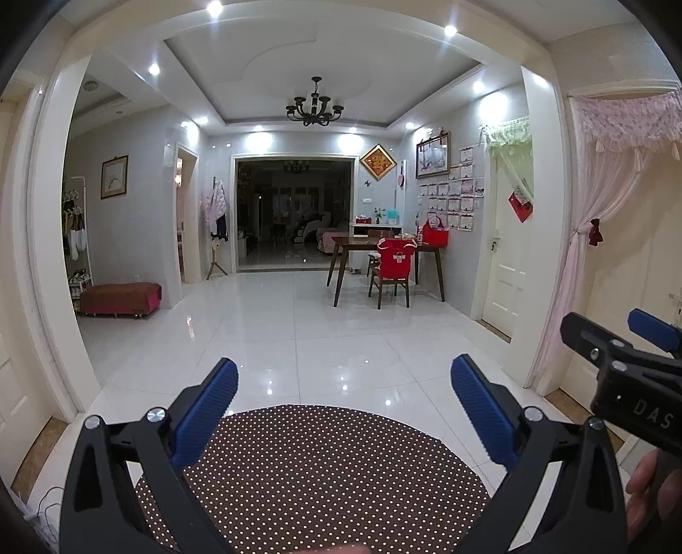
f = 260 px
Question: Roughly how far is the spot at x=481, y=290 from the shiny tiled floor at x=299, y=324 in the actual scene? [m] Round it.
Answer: about 1.9 m

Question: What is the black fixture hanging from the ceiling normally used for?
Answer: Lighting the room

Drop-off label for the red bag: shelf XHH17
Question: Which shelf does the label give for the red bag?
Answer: The label gives shelf XHH17 for the red bag.

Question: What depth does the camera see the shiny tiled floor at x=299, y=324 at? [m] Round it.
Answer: about 2.5 m

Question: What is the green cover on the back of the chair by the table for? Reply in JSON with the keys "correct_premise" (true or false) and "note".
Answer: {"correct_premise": false, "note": "The cover on the back of the chair is red, not green."}

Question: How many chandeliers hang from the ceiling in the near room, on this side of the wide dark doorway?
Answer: There is one chandelier hanging in the near room.

